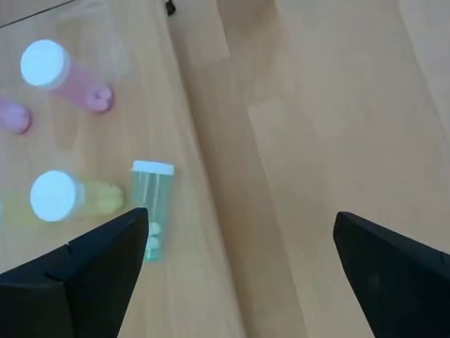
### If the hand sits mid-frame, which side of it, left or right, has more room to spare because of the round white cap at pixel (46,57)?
right

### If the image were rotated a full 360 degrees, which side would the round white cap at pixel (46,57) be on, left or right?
left

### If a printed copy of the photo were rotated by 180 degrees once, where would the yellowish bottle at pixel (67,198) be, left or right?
right

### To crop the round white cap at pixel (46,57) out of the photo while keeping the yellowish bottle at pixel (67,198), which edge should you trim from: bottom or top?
top

